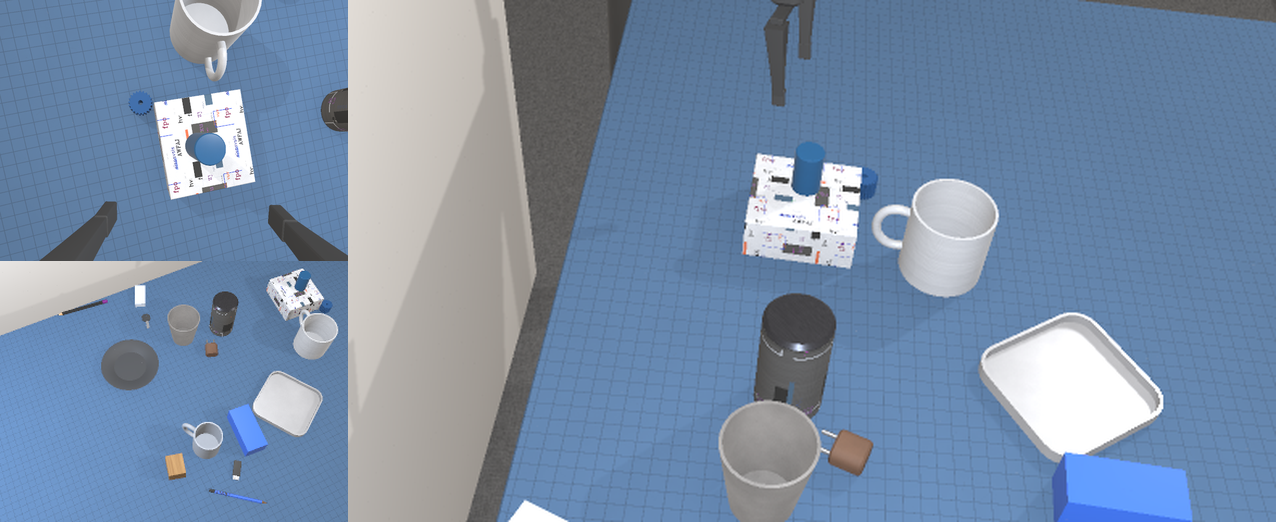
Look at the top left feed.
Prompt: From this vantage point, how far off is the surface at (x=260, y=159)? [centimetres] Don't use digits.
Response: Thirty-one centimetres

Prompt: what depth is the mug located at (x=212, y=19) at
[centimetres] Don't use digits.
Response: Twenty-nine centimetres

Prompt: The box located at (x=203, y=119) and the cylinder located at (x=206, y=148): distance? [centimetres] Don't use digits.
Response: Six centimetres

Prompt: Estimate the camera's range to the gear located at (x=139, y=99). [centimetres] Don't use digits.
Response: Twenty-six centimetres

